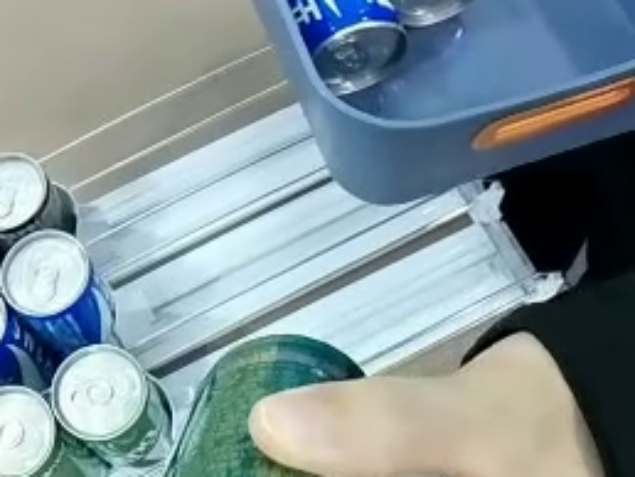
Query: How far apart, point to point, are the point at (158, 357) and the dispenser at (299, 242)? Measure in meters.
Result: 0.129 meters.
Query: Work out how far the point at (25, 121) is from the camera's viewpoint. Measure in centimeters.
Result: 67.9 centimeters.
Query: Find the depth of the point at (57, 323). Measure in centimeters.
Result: 47.5 centimeters.
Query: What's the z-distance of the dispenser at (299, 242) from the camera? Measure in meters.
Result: 0.629 meters.
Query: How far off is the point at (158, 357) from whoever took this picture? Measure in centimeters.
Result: 59.5 centimeters.
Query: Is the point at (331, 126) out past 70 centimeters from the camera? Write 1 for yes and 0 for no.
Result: 0
